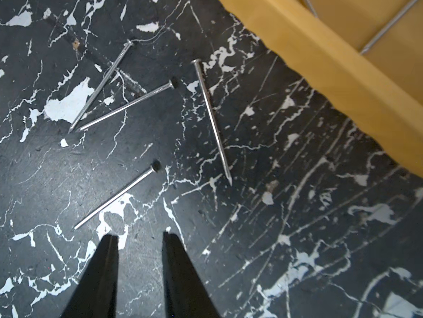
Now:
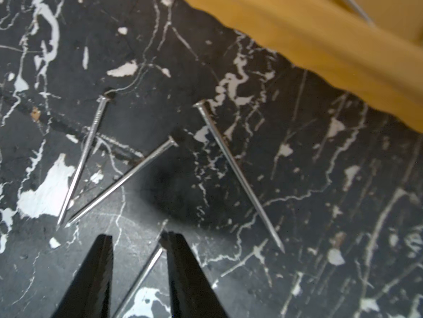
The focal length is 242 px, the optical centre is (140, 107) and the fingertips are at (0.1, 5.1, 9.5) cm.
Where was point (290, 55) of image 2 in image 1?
[268, 42]
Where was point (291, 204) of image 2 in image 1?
[244, 151]
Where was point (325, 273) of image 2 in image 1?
[258, 209]
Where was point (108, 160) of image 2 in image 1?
[120, 90]
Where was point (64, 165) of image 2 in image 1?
[86, 86]
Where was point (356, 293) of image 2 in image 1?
[277, 229]
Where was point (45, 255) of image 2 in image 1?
[54, 151]
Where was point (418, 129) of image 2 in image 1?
[344, 117]
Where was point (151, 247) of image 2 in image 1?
[136, 162]
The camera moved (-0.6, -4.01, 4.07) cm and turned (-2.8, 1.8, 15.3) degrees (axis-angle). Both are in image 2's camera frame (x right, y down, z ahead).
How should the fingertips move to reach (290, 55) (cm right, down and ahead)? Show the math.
Match in image 1: (268, 42)
Lens distortion: small
Corrected for the turn = (268, 42) rotated by (2.8, -1.8, -15.3) degrees = (238, 0)
Parallax in y = 0 - 55 = -55 px
Pixels from centre = 0 - 107 = -107 px
Depth = (focal length × move down - pixels from centre × move ahead) / parallax = (242 × (-4.01) - (-107) × 4.07) / (-55) = (-970.42 - (-435.49)) / (-55) = -534.93 / (-55) = 9.7 cm
Right of the camera = (x - centre x) × depth / focal length = (290 - 140) × 9.7 / 242 = 6.0 cm
Down from the camera = (y - centre y) × depth / focal length = (55 - 107) × 9.7 / 242 = -2.1 cm
From the fingertips = (right, down, depth) - fingertips = (6.0, -2.1, 9.7) - (0.1, 5.1, 9.5) = (5.9, -7.2, 0.2) cm
Between the fingers? no
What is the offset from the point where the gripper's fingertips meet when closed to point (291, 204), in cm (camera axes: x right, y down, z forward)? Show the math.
Match in image 1: (244, 151)
Lens distortion: small
Corrected for the turn = (244, 151) rotated by (2.8, -1.8, -15.3) degrees = (241, 111)
Parallax in y = 111 - 204 = -93 px
Pixels from centre = 111 - 107 = 4 px
Depth = (focal length × move down - pixels from centre × move ahead) / parallax = (242 × (-4.01) - 4 × 4.07) / (-93) = (-970.42 - 16.28) / (-93) = -986.7 / (-93) = 10.6 cm
Right of the camera ≈ 6.6 cm
Down from the camera ≈ 3.9 cm
From the fingertips = (right, down, depth) - fingertips = (6.6, 3.9, 10.6) - (0.1, 5.1, 9.5) = (6.5, -1.2, 1.1) cm
Between the fingers? no
